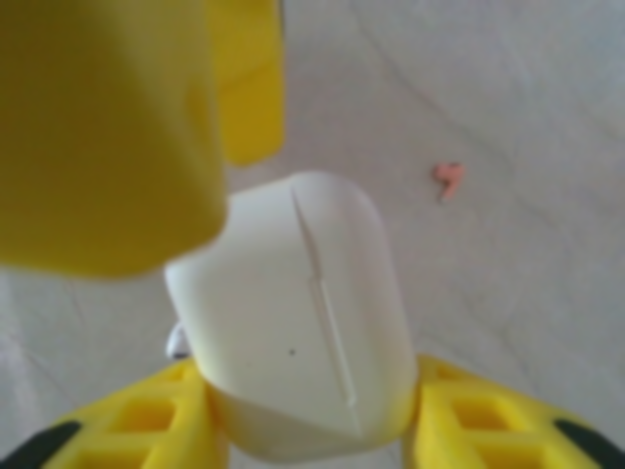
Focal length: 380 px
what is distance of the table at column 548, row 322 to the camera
Maybe 30 cm.
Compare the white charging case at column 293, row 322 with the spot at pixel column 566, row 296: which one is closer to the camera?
The white charging case at column 293, row 322.
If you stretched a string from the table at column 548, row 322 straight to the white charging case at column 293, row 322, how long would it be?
roughly 31 cm
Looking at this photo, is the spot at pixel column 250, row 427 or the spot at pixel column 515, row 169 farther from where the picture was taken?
The spot at pixel column 515, row 169 is further.
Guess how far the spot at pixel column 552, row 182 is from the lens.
Approximately 34 cm.
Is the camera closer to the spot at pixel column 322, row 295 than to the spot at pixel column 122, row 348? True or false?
True
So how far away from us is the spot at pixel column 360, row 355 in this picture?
Estimated at 7 cm.
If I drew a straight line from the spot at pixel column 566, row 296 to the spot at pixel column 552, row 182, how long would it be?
It comes to 10 cm.
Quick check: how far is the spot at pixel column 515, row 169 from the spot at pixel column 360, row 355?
I get 32 cm.
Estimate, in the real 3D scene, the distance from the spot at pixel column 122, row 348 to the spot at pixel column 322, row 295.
About 20 cm apart.
